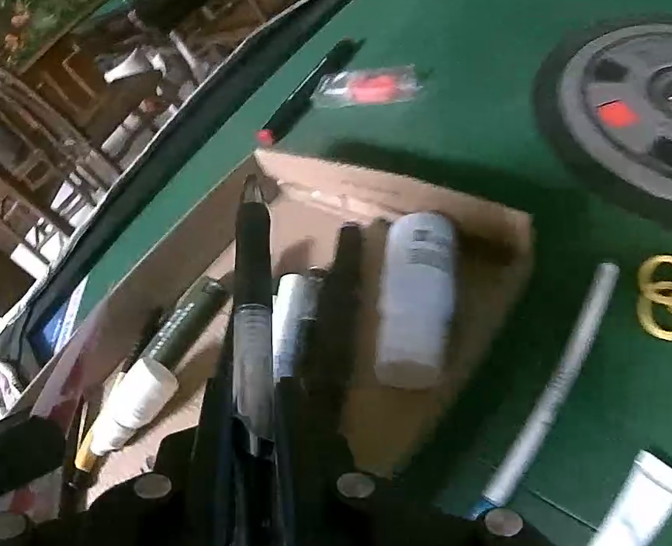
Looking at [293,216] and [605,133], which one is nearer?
[605,133]

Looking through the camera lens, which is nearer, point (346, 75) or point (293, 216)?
point (293, 216)

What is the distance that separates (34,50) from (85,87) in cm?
44.2

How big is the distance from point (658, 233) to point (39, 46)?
322.2 cm

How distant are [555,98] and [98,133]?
1.60 meters

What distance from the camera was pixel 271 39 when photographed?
1.684 feet

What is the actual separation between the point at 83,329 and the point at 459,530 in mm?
268

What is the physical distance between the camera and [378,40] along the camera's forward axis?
1.397 ft

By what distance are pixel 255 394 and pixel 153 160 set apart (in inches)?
15.72

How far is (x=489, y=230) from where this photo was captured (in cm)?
21.6

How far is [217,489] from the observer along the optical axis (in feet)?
0.27

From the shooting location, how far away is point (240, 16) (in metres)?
1.49

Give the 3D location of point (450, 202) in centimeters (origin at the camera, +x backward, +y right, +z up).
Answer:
(-22.5, 5.6, 3.4)

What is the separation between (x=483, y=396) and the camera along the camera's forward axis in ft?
0.66

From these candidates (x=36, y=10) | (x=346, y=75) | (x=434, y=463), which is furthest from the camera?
(x=36, y=10)

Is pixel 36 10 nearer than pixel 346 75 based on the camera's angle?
No

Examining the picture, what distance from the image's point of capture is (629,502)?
146 mm

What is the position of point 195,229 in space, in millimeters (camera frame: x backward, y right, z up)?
(-307, -93, 29)

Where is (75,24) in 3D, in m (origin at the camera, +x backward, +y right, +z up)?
(-2.391, -1.582, 1.598)

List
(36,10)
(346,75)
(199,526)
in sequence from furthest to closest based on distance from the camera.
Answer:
1. (36,10)
2. (346,75)
3. (199,526)

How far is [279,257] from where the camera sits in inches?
11.73

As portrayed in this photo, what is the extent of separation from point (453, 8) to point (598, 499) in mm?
425

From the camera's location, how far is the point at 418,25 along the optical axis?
412 mm
